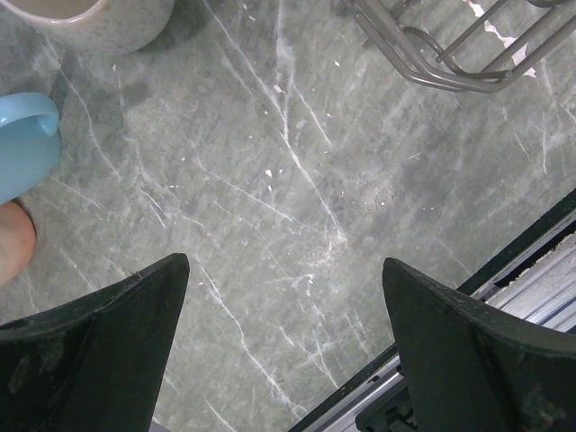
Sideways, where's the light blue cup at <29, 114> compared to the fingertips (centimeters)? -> 14.8 centimeters to the left
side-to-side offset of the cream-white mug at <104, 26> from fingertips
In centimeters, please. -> 10.3 centimeters to the left
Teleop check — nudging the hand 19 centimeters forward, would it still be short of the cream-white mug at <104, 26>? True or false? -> false
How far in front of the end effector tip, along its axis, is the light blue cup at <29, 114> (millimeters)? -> 88 millimeters
